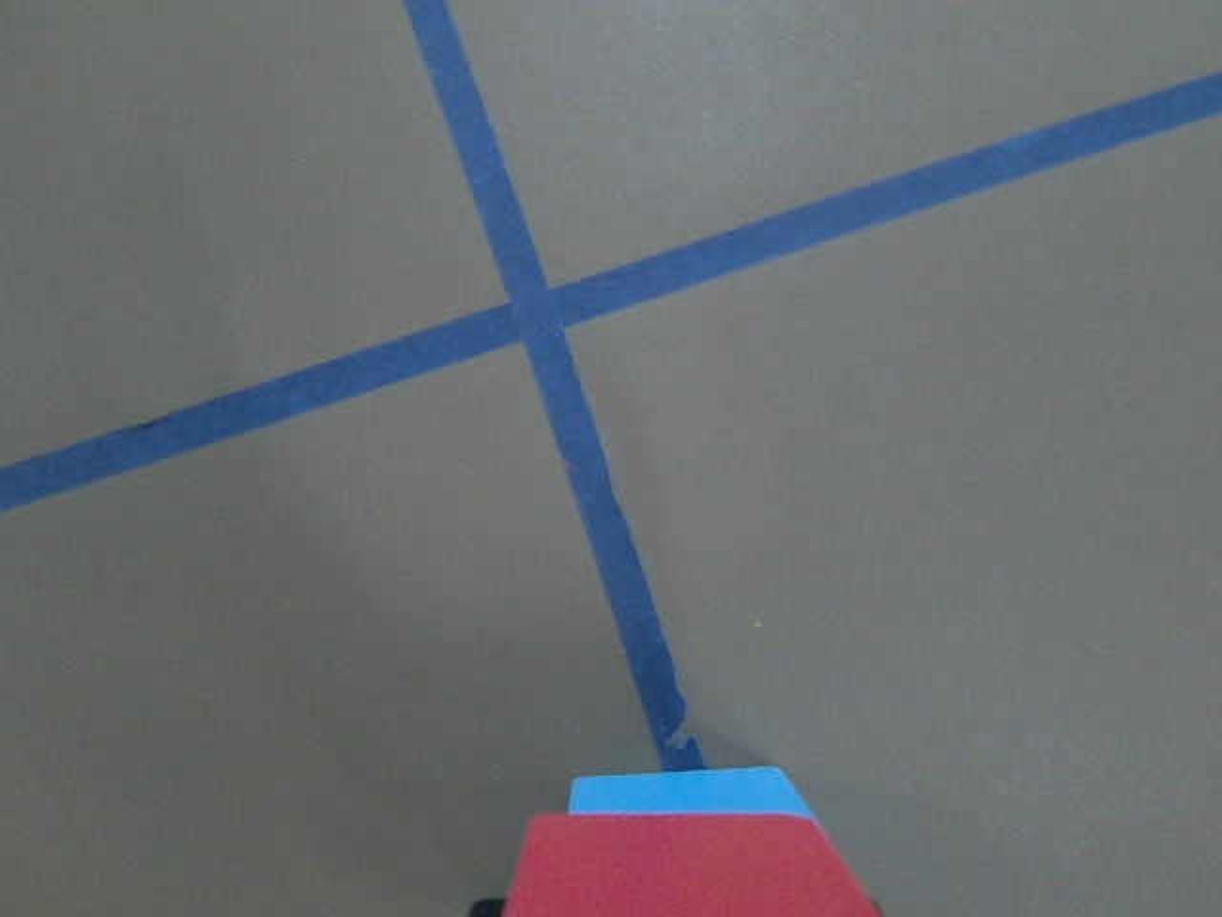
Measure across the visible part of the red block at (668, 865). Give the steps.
Actual size ≈ 5.0 cm
Opposite edges: (520, 865), (844, 865)
Size in pixels = 844 − 520 = 324 px
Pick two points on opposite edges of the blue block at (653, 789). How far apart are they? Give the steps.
Actual size ≈ 5.0 cm
Opposite edges: (572, 787), (799, 793)
Size in pixels = √((799 − 572)² + (793 − 787)²) = 227 px
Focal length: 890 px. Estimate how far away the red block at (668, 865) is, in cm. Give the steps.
Depth = focal length × actual size / size in pixels = 890 × 5.0 / 324 = 13.7 cm
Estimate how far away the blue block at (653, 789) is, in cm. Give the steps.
Depth = focal length × actual size / size in pixels = 890 × 5.0 / 227 = 19.6 cm
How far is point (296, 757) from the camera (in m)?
0.206
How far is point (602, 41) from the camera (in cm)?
21.9
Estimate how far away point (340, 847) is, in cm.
20.5
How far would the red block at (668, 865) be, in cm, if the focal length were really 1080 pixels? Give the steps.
Depth = focal length × actual size / size in pixels = 1080 × 5.0 / 324 = 16.7 cm
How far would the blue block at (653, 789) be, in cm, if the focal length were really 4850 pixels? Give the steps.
Depth = focal length × actual size / size in pixels = 4850 × 5.0 / 227 = 106.8 cm
